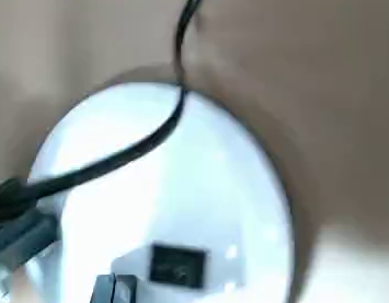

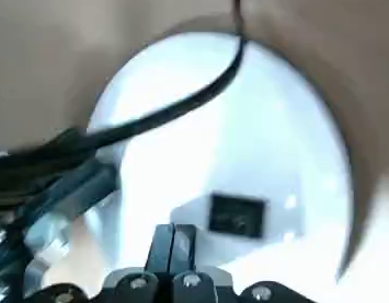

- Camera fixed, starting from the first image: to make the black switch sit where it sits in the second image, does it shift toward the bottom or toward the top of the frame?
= toward the top
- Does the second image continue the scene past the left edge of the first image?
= yes
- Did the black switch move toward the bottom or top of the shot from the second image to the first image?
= bottom
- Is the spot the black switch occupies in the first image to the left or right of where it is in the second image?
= left
